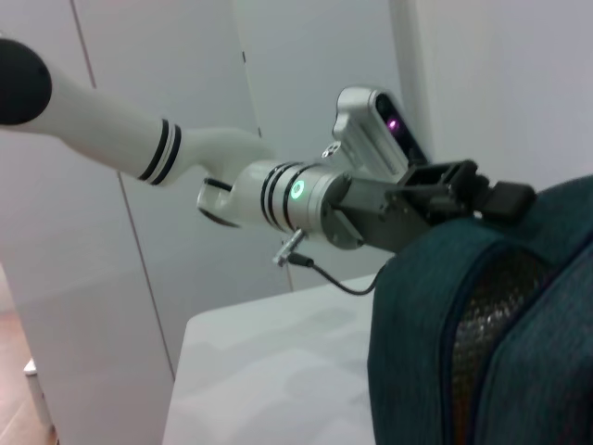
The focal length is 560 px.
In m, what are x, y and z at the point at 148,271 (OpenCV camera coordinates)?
(-0.387, 0.116, 1.411)

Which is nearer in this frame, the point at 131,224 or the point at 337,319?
the point at 337,319

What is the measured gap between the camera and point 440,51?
3.777 feet

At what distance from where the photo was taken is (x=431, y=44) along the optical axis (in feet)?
3.890

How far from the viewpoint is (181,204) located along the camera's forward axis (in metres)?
1.371

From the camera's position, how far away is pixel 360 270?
140.7 cm

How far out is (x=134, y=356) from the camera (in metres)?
1.470

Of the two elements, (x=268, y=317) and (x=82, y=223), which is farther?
(x=82, y=223)

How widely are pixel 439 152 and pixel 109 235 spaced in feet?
2.665

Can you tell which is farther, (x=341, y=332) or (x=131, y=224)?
(x=131, y=224)

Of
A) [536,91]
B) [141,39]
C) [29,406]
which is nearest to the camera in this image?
[536,91]

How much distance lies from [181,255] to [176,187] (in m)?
0.173

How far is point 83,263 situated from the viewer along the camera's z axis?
139.5 centimetres

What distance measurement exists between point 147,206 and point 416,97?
0.690m

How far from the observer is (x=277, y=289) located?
143.8cm

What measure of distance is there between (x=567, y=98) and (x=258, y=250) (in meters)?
0.825

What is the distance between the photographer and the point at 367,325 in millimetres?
638

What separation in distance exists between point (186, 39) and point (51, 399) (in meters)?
0.985

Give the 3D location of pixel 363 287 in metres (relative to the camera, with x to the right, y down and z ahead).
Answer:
(0.083, 0.086, 0.762)

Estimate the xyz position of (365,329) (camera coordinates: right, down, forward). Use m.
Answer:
(0.070, 0.118, 0.630)

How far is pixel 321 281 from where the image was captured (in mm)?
1429

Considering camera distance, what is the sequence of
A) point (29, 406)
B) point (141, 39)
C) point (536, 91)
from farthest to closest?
1. point (29, 406)
2. point (141, 39)
3. point (536, 91)

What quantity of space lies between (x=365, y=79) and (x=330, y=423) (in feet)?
3.249
